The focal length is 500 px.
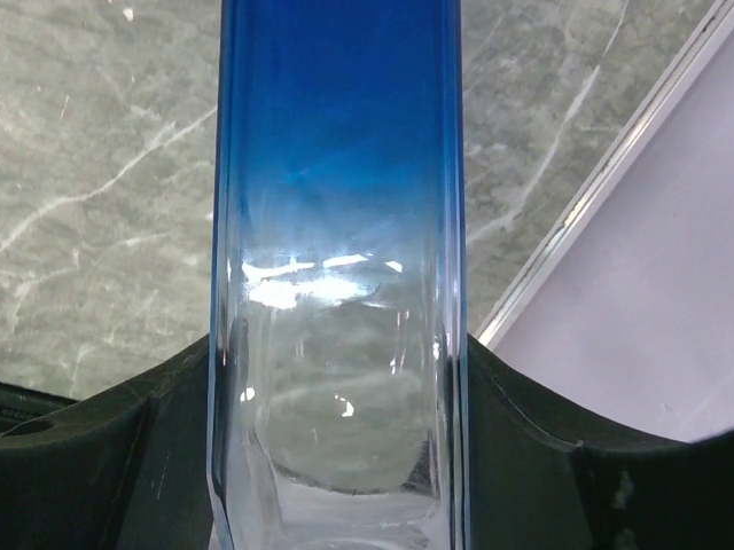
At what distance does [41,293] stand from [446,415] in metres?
0.237

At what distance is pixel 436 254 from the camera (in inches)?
4.62

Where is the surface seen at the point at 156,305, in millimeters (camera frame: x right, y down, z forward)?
(-118, 17, 277)

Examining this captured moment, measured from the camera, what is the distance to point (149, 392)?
9.0 centimetres

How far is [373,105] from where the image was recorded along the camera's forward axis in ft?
0.392

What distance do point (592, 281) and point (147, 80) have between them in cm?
29.3

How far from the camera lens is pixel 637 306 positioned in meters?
0.317

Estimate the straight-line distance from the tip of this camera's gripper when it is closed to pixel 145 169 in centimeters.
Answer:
15.4

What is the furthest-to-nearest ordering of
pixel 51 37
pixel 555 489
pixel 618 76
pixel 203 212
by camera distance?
pixel 618 76 → pixel 203 212 → pixel 51 37 → pixel 555 489

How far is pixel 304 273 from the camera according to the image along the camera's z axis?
117 mm

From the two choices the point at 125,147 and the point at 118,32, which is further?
the point at 125,147

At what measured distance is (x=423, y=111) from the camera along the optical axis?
0.389 feet

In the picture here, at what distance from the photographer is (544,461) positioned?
0.067m

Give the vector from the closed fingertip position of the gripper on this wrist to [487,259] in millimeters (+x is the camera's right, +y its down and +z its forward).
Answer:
(84, -28, 167)

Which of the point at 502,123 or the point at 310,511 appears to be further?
the point at 502,123

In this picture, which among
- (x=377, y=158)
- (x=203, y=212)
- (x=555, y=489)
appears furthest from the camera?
(x=203, y=212)

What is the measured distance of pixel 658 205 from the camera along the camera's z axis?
1.057 feet

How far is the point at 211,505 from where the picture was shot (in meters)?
0.116

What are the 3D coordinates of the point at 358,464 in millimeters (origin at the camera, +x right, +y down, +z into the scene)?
(-2, 46, 120)

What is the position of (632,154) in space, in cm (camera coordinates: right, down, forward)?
(16.6, -7.6, 31.1)

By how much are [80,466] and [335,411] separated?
2.51 inches

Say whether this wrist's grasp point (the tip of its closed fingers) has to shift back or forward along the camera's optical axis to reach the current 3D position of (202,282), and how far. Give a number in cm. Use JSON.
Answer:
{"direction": "forward", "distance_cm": 12.8}

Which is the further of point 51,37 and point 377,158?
point 51,37

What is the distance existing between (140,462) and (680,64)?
0.340 m

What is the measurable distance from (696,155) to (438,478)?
301mm

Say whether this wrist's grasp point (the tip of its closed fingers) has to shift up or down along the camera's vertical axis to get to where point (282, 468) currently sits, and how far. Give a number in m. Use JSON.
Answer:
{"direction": "down", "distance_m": 0.029}

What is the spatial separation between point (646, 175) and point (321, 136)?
28.1 cm
